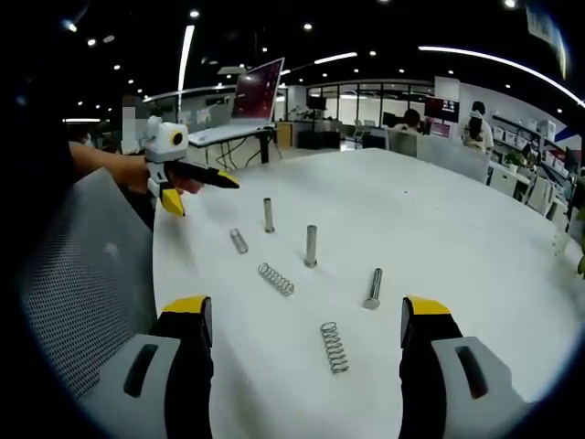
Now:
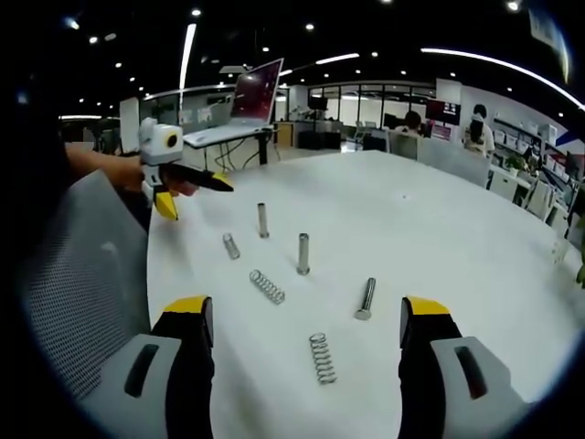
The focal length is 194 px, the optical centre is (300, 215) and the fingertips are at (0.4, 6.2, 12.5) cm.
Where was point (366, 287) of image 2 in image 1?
[373, 277]
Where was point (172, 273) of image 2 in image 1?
[177, 270]
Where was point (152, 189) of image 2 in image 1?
[158, 186]
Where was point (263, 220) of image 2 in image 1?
[269, 216]
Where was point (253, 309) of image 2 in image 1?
[263, 301]
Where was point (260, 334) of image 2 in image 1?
[270, 326]
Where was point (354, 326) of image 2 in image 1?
[363, 315]
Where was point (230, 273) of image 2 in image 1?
[238, 267]
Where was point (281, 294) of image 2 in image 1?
[290, 286]
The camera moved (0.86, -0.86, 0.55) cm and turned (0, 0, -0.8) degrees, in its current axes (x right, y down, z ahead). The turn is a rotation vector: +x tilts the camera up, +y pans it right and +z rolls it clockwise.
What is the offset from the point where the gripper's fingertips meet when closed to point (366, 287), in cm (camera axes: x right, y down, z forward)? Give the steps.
Same point in image 1: (373, 277)
Lens distortion: small
Corrected for the turn = (373, 277) rotated by (0, 0, 0.8) degrees = (372, 278)
Parallax in y = 278 - 287 = -9 px, too small to triangulate
Estimated depth ≈ 21.4 cm
Right of the camera ≈ 8.0 cm
Down from the camera ≈ 8.8 cm
From the fingertips = (right, down, depth) - fingertips = (8.0, 8.8, 21.4) - (0.4, 6.2, 12.5) = (7.6, 2.6, 8.9) cm
Between the fingers? no
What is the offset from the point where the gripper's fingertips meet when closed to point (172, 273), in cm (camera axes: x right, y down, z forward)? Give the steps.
Same point in image 1: (177, 270)
Lens distortion: too large to triangulate
Estimated depth ≈ 22.7 cm
Right of the camera ≈ -18.5 cm
Down from the camera ≈ 8.5 cm
From the fingertips = (right, down, depth) - fingertips = (-18.5, 8.5, 22.7) - (0.4, 6.2, 12.5) = (-18.9, 2.3, 10.2) cm
Between the fingers? no
